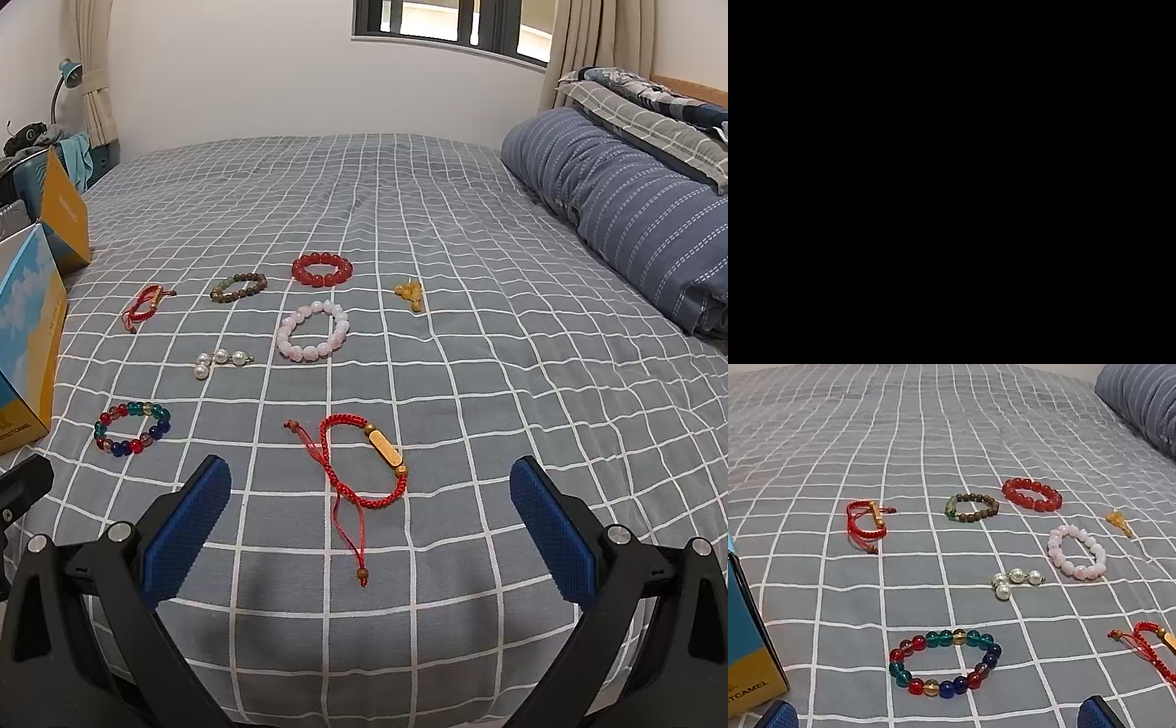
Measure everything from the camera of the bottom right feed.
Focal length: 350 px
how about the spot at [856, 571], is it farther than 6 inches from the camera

Yes.

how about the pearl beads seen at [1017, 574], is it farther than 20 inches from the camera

No.

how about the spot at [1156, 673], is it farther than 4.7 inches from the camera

Yes.

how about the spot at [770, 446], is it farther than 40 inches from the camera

No.

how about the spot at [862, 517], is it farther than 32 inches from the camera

No.

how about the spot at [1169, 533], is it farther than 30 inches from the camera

No.

